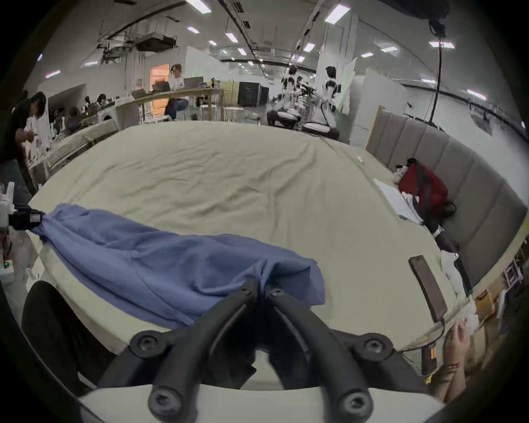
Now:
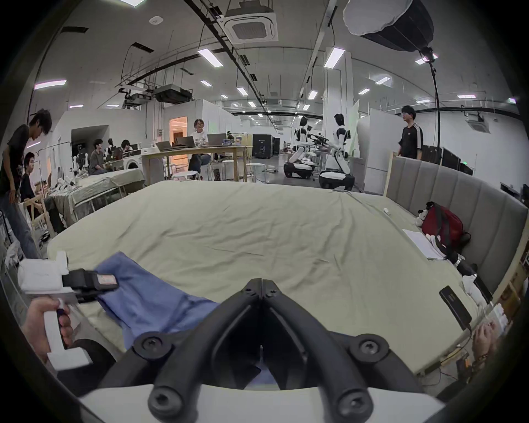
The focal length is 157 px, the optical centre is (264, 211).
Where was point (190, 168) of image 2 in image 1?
[164, 114]
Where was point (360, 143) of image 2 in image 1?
[351, 101]
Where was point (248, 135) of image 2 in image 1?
[235, 82]
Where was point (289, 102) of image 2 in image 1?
[284, 52]
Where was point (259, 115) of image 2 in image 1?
[250, 63]
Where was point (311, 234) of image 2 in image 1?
[254, 164]
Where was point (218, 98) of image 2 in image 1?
[205, 44]
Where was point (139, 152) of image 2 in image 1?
[113, 103]
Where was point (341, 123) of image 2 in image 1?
[332, 76]
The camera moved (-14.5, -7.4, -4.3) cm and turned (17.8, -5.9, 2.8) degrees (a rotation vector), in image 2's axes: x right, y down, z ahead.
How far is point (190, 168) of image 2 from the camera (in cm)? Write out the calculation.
Match in image 1: (164, 114)
Lens distortion: too large to triangulate
Depth ≈ 258.0 cm
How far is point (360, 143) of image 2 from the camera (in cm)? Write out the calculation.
Match in image 1: (351, 101)
Lens distortion: too large to triangulate
Depth ≈ 288.5 cm
